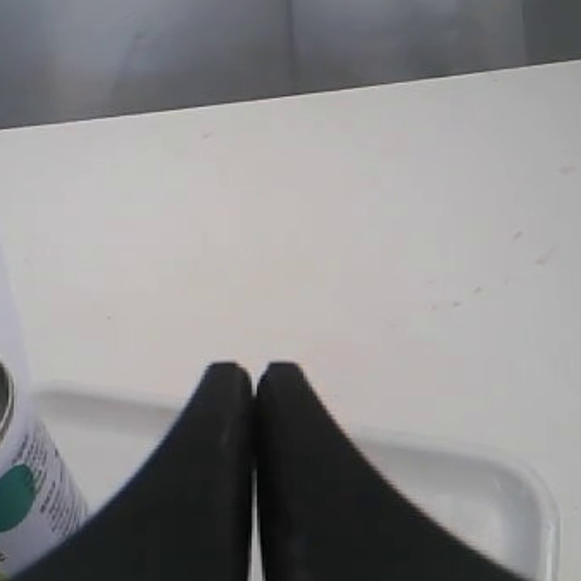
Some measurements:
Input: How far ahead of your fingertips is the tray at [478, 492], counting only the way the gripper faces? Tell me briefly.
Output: The gripper's remaining advance to be level with the tray at [478, 492] is 7.5 inches.
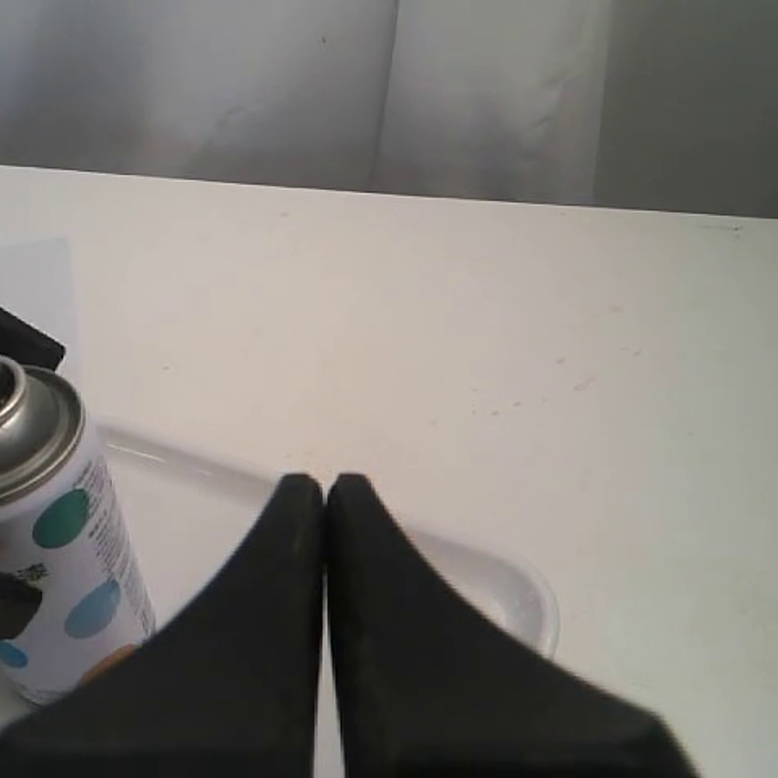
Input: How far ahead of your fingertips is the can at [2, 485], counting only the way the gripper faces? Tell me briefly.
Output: The gripper's remaining advance to be level with the can at [2, 485] is 4.0 inches.
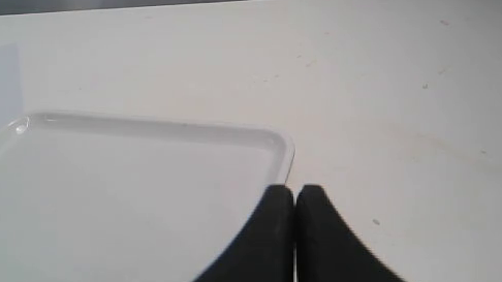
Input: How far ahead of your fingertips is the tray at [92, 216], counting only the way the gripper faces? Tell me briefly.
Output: The gripper's remaining advance to be level with the tray at [92, 216] is 8.6 inches.
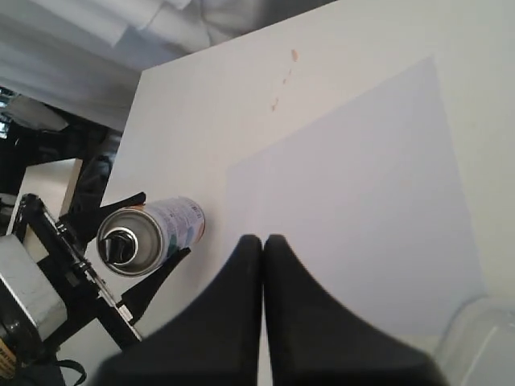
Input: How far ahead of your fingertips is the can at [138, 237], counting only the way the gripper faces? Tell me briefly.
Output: The gripper's remaining advance to be level with the can at [138, 237] is 6.9 inches.
